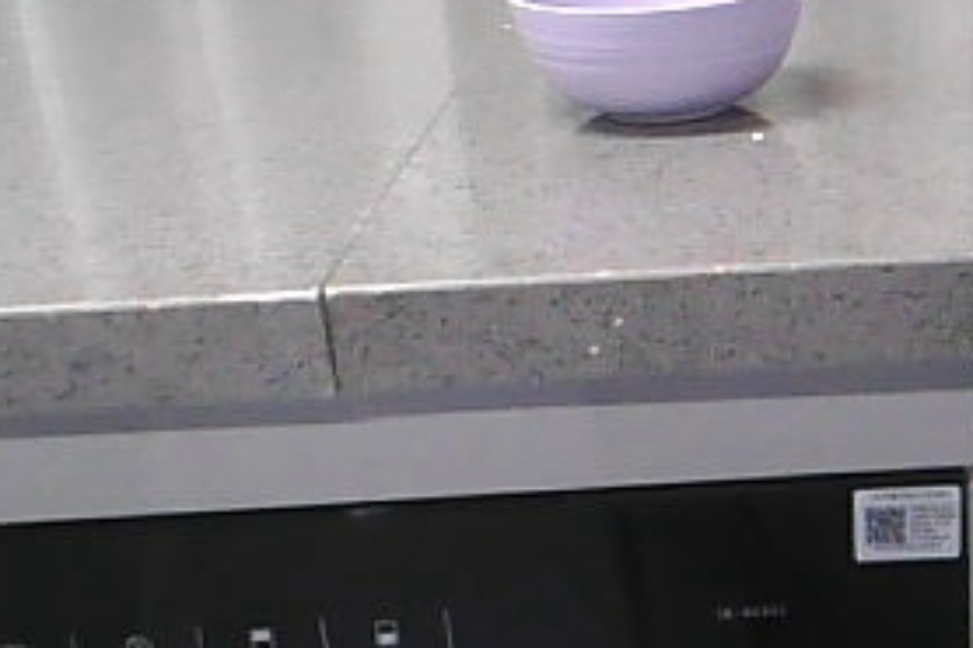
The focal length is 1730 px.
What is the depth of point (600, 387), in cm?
60.5
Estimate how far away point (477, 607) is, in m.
0.648
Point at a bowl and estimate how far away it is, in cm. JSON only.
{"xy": [659, 36], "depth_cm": 70.7}
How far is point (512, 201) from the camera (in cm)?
66.6
